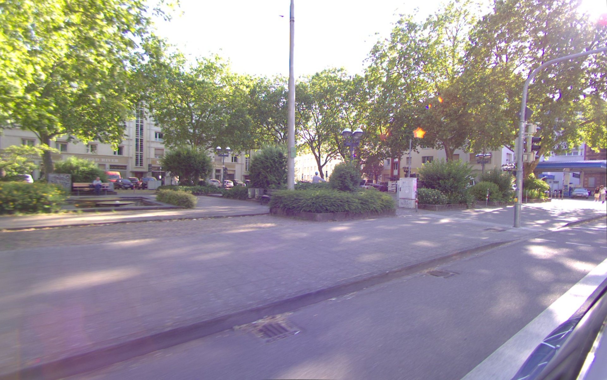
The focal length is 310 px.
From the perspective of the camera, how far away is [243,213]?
12.0 meters

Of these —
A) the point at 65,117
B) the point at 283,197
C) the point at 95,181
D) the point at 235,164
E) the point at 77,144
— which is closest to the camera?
the point at 283,197

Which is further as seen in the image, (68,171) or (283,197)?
(68,171)

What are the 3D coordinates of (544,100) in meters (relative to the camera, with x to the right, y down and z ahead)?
(19.46, -6.55, 24.92)

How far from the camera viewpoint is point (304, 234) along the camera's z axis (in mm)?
7809

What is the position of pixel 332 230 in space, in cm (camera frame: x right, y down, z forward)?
(91, 115, 855)

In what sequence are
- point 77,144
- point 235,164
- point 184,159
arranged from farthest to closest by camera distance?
point 235,164 → point 77,144 → point 184,159

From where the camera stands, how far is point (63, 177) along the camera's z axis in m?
20.7

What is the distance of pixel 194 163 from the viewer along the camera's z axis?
2444 cm

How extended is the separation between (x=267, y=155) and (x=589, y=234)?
14205mm

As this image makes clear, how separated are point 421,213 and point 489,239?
18.4ft

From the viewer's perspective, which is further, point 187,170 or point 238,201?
point 187,170

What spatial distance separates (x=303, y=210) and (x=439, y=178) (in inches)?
423

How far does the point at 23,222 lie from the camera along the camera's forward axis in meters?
8.45

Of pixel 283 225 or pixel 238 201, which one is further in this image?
pixel 238 201

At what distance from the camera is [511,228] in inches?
406

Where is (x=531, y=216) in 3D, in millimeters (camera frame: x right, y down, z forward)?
(10270, 1284, 13894)

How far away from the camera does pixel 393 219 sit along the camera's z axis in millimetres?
11261

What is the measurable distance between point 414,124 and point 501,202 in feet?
54.8

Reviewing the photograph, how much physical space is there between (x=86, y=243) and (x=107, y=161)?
5410 centimetres

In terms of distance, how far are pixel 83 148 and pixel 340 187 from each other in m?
51.6

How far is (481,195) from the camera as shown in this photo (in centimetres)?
2158

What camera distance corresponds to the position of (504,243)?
8.06 m
